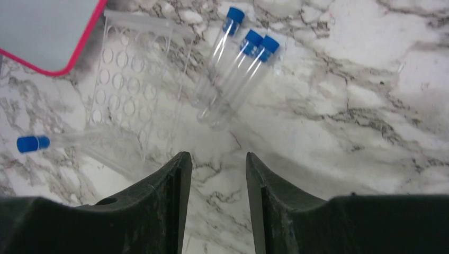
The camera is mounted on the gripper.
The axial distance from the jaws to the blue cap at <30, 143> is 2 cm.
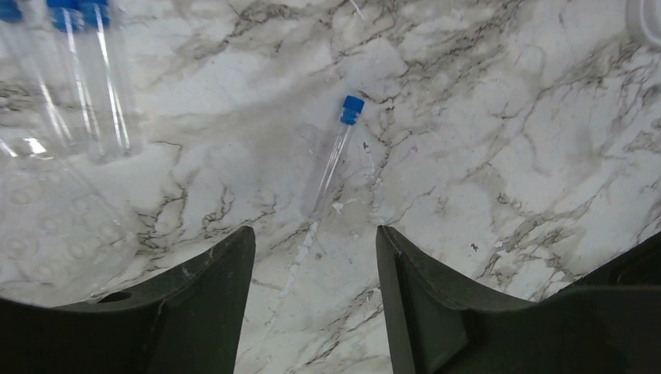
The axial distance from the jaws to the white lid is 21 cm.
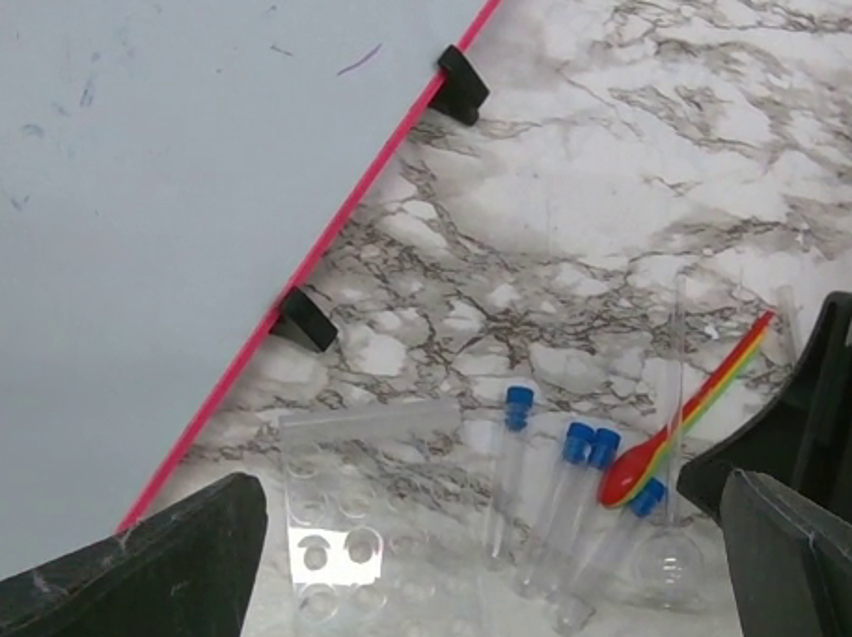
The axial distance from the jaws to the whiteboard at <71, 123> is 17 cm.
